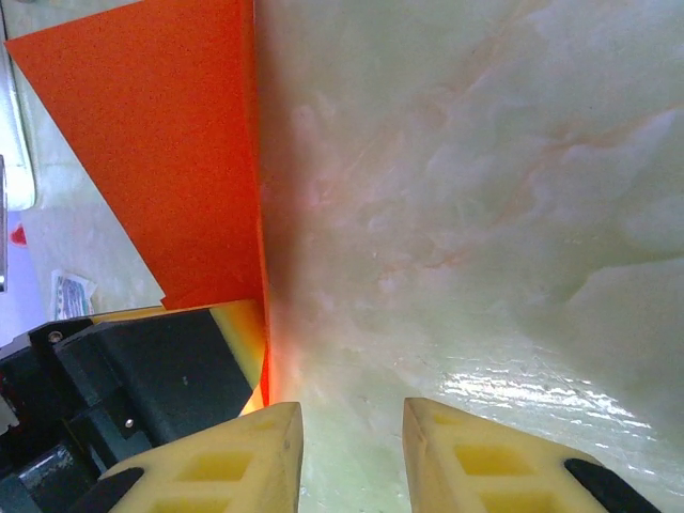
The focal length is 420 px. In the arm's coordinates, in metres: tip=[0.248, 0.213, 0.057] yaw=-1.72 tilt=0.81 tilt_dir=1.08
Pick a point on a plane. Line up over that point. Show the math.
Plane: at (160, 160)
Going straight down, the gripper lands at: (458, 356)
Gap right in the image ≈ -0.126 m
Gap up in the image ≈ 0.063 m
Image right, in the arm's axes = (cos(yaw), sin(yaw)) = (cos(-1.72), sin(-1.72)) = (-0.149, -0.989)
Image up, in the arm's axes = (-sin(yaw), cos(yaw)) = (0.989, -0.149)
Move = gap right × image right + gap up × image up = -0.126 × (-0.149, -0.989) + 0.063 × (0.989, -0.149) = (0.081, 0.115) m
New position = tip + move = (0.248, 0.213) + (0.081, 0.115) = (0.329, 0.328) m
Distance to move = √(0.081² + 0.115²) = 0.141 m
Lined up before the move (within 0.02 m)? 0.141 ≥ 0.02, so no
